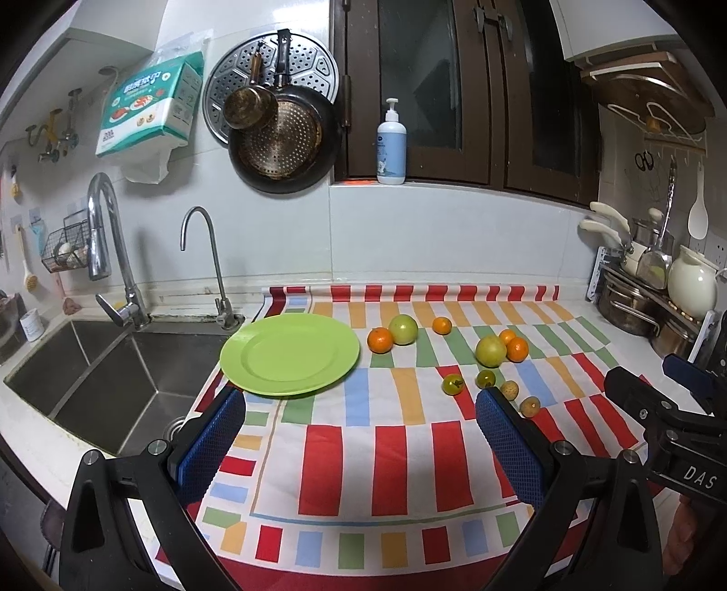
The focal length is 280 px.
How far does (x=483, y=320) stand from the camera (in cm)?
53.2

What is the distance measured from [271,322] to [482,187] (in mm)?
560

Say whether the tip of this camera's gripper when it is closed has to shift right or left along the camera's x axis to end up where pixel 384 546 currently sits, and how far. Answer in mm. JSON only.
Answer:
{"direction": "right", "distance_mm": 22}

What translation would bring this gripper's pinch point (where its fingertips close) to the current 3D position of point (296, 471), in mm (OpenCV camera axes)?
(-66, 136, 124)

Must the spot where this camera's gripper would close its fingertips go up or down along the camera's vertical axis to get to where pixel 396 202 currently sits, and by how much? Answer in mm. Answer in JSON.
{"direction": "up", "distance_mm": 251}

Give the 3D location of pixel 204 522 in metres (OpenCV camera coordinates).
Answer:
(-0.152, 0.209, 0.181)

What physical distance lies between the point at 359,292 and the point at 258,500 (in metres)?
0.46

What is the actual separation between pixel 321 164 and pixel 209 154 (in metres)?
0.26

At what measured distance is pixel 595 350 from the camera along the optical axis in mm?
410

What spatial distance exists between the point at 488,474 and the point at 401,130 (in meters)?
0.59

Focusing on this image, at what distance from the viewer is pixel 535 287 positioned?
1.958 feet

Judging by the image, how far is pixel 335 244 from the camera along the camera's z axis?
1.892 ft

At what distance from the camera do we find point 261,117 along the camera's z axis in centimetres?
38.7

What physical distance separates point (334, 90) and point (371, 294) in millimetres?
440

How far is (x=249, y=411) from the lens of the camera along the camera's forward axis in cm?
32.5

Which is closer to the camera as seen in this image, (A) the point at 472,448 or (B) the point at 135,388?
(A) the point at 472,448

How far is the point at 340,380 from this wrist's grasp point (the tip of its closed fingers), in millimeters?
264

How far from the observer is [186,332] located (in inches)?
20.84

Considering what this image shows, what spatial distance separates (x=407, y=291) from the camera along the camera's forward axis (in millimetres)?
599

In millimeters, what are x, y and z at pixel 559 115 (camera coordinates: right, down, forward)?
(537, -522, 466)

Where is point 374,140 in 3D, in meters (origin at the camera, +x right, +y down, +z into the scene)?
(0.032, -0.370, 0.534)

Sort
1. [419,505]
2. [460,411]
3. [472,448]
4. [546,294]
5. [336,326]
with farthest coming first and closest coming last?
[546,294] → [336,326] → [460,411] → [472,448] → [419,505]

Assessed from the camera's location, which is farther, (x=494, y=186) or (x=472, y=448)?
(x=494, y=186)

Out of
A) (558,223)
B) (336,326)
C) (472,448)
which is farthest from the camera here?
(558,223)

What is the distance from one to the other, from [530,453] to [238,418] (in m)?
0.10

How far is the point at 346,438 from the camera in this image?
0.30m
